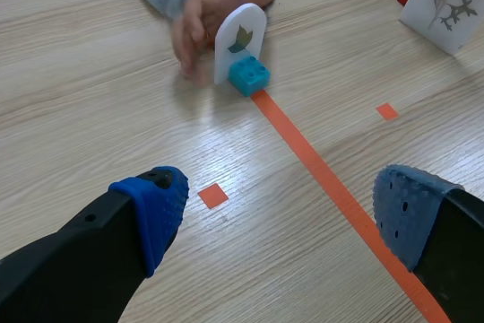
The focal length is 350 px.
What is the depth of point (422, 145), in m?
0.362
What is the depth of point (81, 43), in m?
0.391
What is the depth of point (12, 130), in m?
0.327
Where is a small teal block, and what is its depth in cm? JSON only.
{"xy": [248, 75], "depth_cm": 36.2}
